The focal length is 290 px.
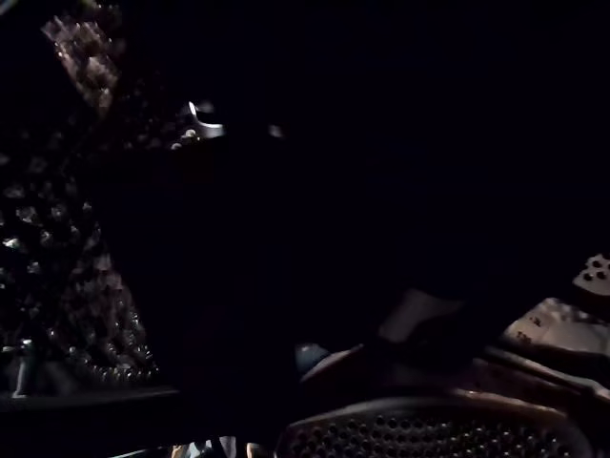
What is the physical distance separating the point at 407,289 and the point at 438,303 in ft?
0.059

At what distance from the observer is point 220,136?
8.9cm

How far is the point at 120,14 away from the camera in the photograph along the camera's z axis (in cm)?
7.2

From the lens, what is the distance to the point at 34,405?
8.1 cm

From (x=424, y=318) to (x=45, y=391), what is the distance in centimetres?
13.2

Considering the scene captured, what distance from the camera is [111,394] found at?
0.291ft

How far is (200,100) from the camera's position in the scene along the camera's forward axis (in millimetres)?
85

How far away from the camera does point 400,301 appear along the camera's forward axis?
11.9cm

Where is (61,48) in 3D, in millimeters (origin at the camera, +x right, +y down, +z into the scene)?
(-62, -47, 70)

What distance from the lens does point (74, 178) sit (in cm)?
8.6

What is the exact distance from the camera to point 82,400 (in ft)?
0.280

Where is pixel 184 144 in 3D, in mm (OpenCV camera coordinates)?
(-40, -29, 88)

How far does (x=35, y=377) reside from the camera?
3.33 inches

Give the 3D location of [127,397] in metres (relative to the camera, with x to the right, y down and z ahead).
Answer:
(-0.058, 0.049, 0.090)

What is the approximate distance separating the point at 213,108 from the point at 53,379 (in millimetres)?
94
